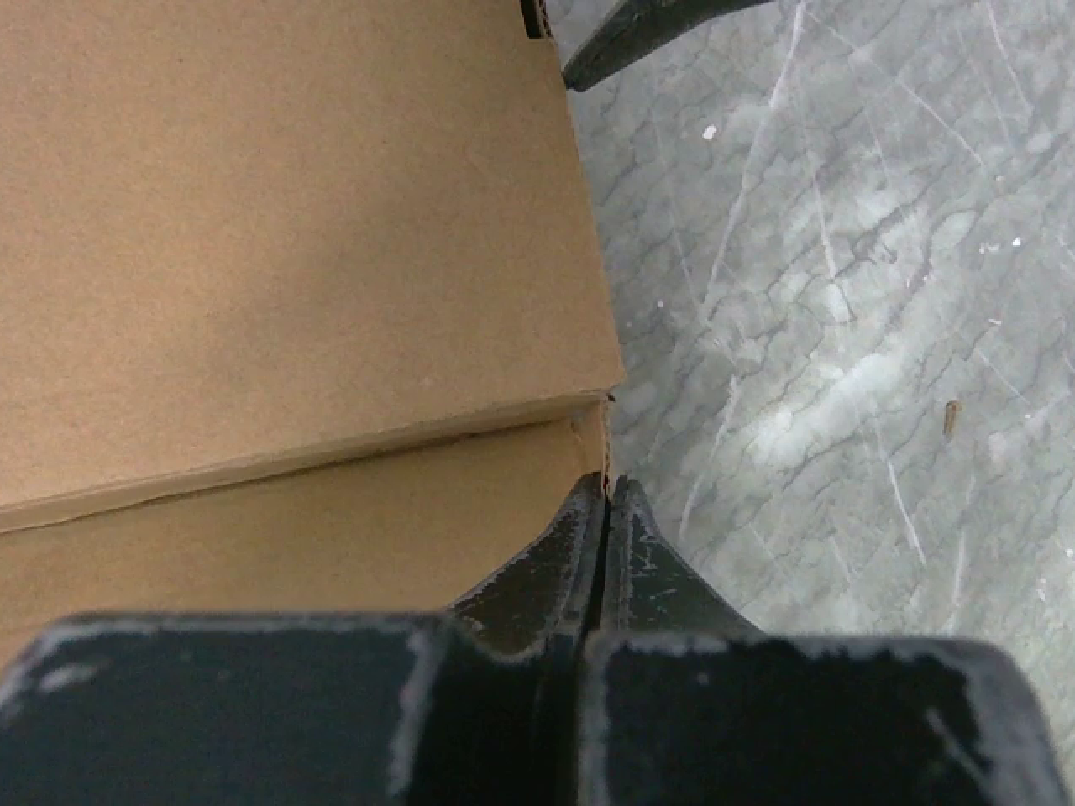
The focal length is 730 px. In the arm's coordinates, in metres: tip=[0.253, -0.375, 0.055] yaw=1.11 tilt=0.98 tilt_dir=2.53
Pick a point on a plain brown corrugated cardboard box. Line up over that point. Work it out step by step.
Plain brown corrugated cardboard box: pixel (272, 289)
Where the gripper would land: (589, 486)
Error right in the image: about -0.059 m
Error up in the image: about 0.033 m
Image right, in the arm's axes = (cos(yaw), sin(yaw)) = (cos(1.11), sin(1.11)) = (0.445, 0.896)
Image up, in the arm's axes = (-sin(yaw), cos(yaw)) = (-0.896, 0.445)
Move = error right * image right + error up * image up = -0.059 * (0.445, 0.896) + 0.033 * (-0.896, 0.445) = (-0.056, -0.038) m
New position = tip + move = (0.253, -0.375) + (-0.056, -0.038) = (0.197, -0.413) m
Distance to move = sqrt((-0.056)^2 + (-0.038)^2) = 0.068 m
Lined up before the move (within 0.02 m)? 0.068 >= 0.02, so no
